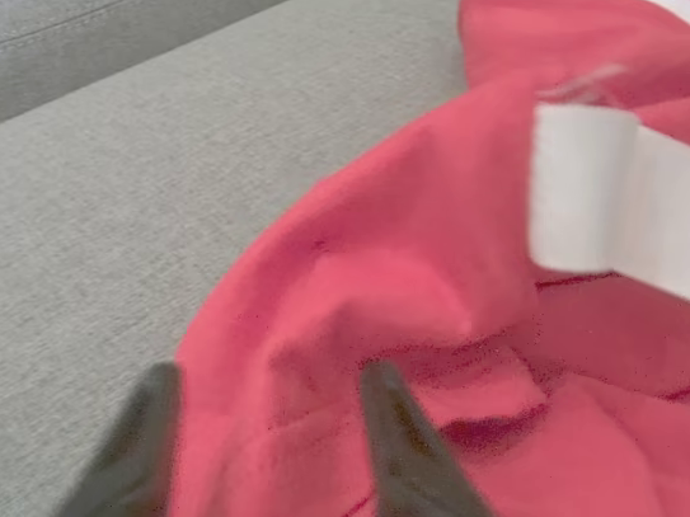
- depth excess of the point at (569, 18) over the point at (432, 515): 14.6cm.
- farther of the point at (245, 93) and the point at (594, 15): The point at (245, 93).
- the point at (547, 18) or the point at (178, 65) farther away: The point at (178, 65).
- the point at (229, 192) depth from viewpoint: 22.2cm.
